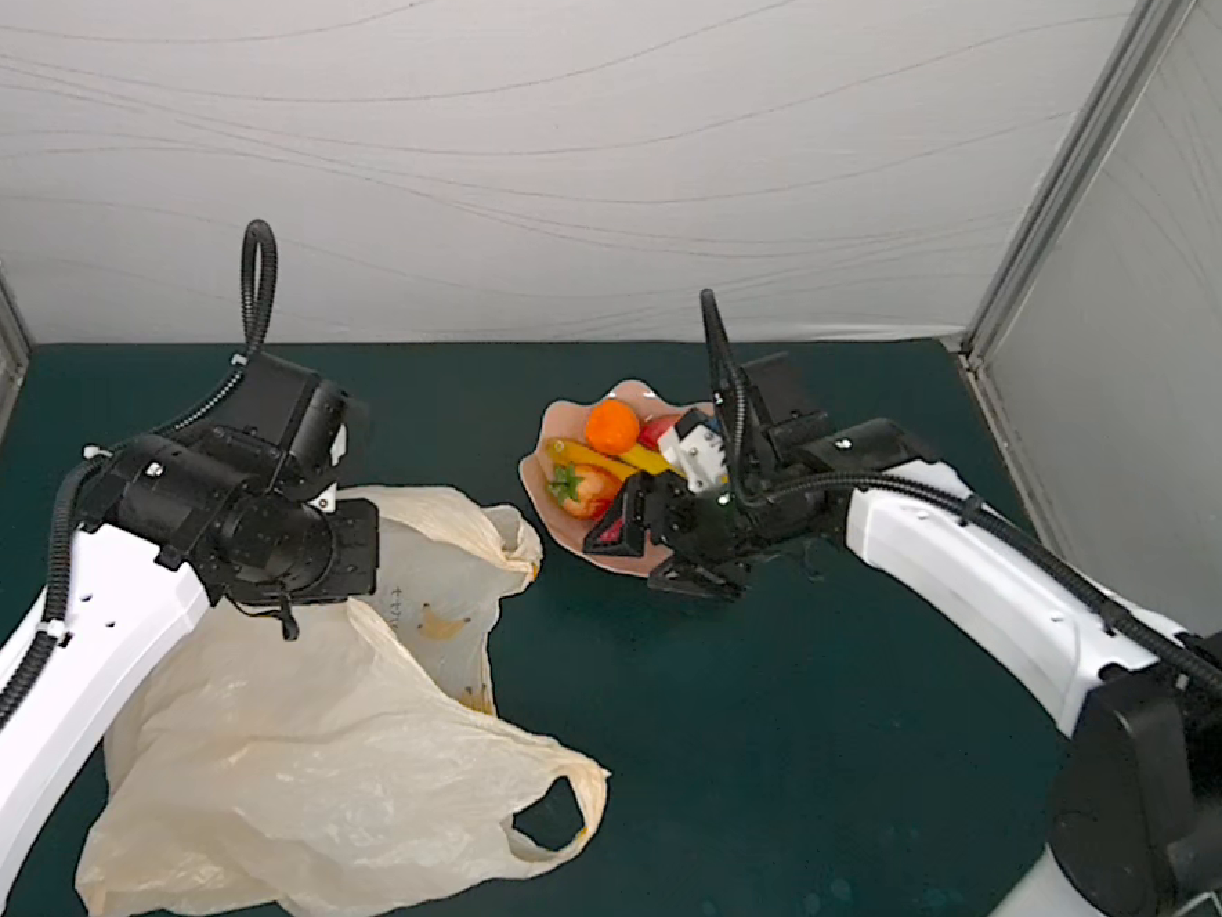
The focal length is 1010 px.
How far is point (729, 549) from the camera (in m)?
0.754
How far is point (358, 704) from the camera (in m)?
0.741
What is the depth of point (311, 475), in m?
0.596
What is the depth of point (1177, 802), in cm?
46.2
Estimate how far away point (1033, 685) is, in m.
0.522
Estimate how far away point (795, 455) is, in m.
0.649
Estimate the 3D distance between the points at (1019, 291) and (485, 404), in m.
0.653
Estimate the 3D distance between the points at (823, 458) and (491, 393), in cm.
52.4
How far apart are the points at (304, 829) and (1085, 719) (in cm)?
50.6
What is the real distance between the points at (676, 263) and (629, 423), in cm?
24.1
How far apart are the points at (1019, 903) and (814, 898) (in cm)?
27.0
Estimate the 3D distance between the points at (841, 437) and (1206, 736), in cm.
24.5
